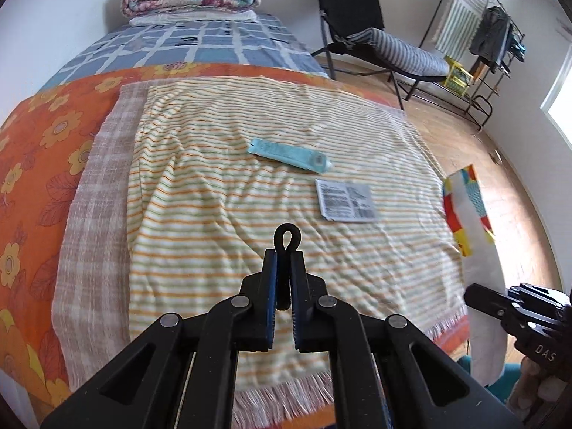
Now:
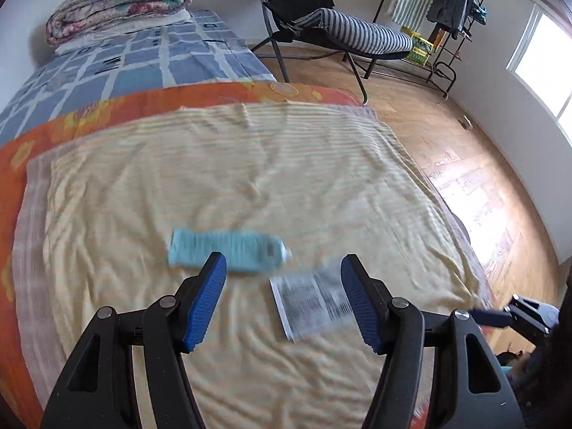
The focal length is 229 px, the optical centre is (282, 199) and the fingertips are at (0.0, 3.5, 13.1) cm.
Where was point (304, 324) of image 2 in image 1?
[336, 213]
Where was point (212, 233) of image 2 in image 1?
[281, 144]
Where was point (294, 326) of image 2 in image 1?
[328, 212]
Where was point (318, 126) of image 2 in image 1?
[359, 110]
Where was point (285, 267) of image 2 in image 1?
[327, 175]
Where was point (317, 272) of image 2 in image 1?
[349, 186]
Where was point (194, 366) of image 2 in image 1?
[248, 219]
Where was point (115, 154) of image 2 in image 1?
[210, 92]
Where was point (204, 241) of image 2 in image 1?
[275, 146]
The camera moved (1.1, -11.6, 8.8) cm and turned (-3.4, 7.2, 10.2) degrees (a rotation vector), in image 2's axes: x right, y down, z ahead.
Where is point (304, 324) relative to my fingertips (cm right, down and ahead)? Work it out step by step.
Same point in image 1: (336, 213)
Lens distortion: too large to triangulate
Depth ≈ 17.5 cm
Right of the camera ≈ 1.9 cm
Down from the camera ≈ 10.8 cm
Offset = (right, down, depth) − fingertips = (1.9, 10.8, 17.5) − (0.0, 3.5, 13.1) = (1.9, 7.3, 4.4) cm
Between the fingers? no
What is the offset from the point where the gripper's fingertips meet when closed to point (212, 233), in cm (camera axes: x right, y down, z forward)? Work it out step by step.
Same point in image 1: (281, 144)
Lens distortion: small
Without the rotation = (281, 144) rotated by (3.4, -7.2, -10.2) degrees = (241, 132)
Shift in y = 132 − 233 = -101 px
Pixels from centre = 132 − 199 = -67 px
Depth = (focal length × move down − pixels from centre × move ahead) ÷ shift = (229 × (-11.6) − (-67) × 8.8) ÷ (-101) = (-2656.4 − (-589.6)) ÷ (-101) = -2066.8 ÷ (-101) = 20.5 cm
Right of the camera ≈ -6.5 cm
Down from the camera ≈ 3.2 cm
Offset = (right, down, depth) − fingertips = (-6.5, 3.2, 20.5) − (0.0, 3.5, 13.1) = (-6.5, -0.3, 7.4) cm
Between the fingers? no
